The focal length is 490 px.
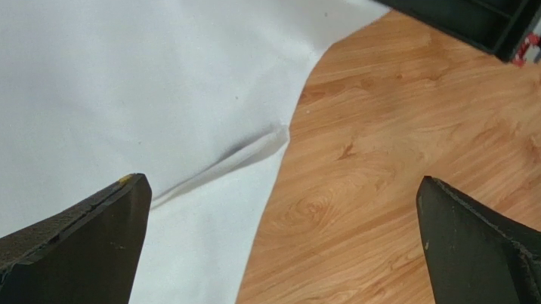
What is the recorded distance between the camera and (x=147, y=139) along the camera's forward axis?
0.358 metres

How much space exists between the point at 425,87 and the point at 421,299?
231 millimetres

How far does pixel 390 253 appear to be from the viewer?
1.649 ft

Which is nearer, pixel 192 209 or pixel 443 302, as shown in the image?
pixel 443 302

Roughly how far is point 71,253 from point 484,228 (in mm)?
83

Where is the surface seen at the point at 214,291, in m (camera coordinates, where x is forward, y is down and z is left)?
(0.387, 0.108, 0.043)

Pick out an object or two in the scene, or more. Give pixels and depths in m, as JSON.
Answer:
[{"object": "napkin", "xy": [56, 76], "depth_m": 0.322}]

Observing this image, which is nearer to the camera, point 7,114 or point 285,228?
point 7,114

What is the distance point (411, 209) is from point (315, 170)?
14.0 cm

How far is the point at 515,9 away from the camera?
0.269 metres

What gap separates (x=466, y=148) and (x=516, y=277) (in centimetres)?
53.6

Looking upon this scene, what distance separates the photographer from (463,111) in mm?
583

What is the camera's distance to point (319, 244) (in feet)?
1.473

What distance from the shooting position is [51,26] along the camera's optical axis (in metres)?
0.321

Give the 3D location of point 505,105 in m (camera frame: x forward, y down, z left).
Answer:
(0.638, -0.062, -0.312)

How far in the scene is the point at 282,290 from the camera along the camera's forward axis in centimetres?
42.5

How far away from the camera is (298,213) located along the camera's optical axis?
0.436 m
